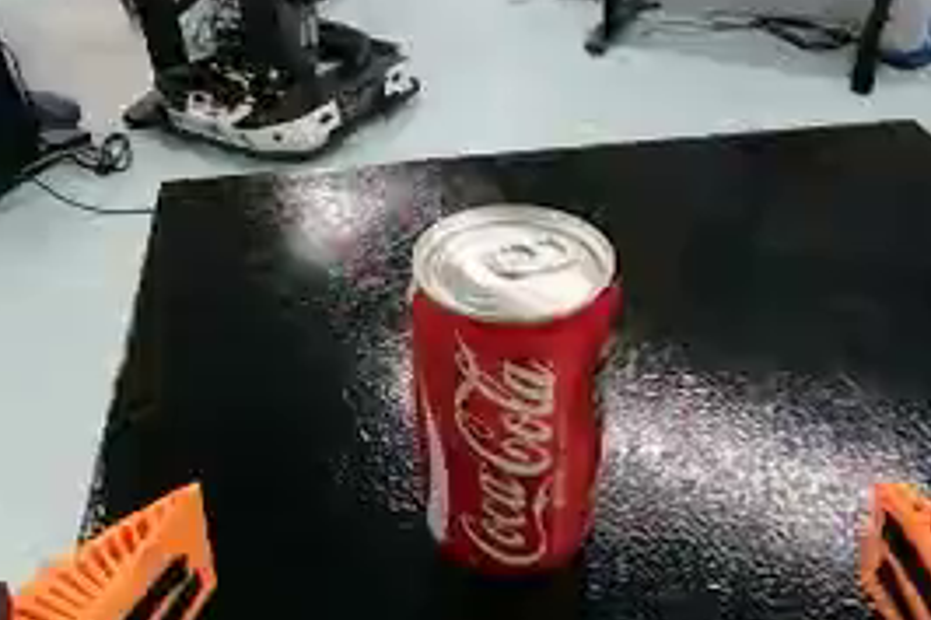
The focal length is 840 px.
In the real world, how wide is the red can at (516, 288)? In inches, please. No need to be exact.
It's about 2 in across.
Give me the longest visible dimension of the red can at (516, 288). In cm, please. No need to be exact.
Looks like 11 cm.
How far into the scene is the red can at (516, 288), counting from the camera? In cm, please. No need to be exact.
The camera is 21 cm from the red can at (516, 288).
